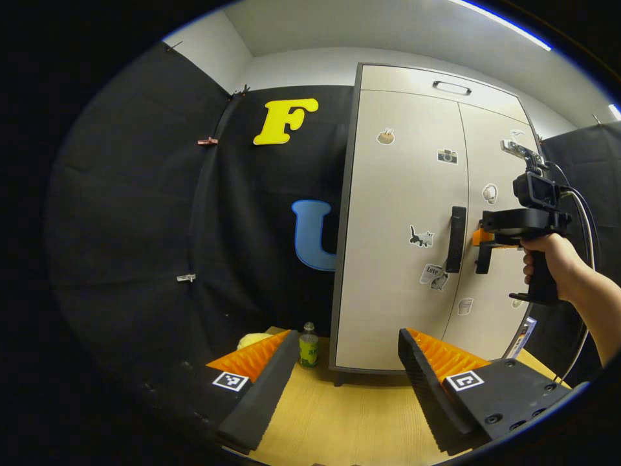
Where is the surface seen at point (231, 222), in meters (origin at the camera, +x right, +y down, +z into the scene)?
(-0.366, -0.052, 0.903)

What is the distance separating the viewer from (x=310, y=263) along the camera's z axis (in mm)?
847

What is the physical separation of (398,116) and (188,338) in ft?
4.320

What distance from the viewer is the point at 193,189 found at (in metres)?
0.869

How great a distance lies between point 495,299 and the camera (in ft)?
1.039

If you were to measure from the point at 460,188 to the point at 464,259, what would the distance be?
0.175m

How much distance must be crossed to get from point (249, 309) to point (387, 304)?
757 mm

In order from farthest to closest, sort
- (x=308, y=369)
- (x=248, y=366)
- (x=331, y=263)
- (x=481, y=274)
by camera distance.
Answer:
(x=331, y=263) → (x=308, y=369) → (x=481, y=274) → (x=248, y=366)

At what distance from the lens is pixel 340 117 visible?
0.808 meters

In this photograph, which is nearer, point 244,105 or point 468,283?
point 468,283

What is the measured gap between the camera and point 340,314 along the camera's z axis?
43.3 cm

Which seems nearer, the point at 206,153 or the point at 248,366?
the point at 248,366

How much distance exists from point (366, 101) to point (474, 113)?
0.287 meters

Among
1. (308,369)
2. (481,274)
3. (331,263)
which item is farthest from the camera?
(331,263)

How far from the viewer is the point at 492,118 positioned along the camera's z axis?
0.972 feet

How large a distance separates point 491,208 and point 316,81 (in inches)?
42.97

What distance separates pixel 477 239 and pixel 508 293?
0.659ft

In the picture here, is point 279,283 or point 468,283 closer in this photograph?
point 468,283

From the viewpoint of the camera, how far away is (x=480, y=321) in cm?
32.9

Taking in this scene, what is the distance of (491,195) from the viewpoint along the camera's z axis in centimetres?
32.0

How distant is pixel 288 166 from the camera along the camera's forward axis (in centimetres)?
85.3

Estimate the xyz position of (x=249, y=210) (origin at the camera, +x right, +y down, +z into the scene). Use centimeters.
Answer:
(-27.3, -11.4, 88.6)

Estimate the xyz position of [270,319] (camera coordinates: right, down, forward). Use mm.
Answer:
(-214, 473, 925)
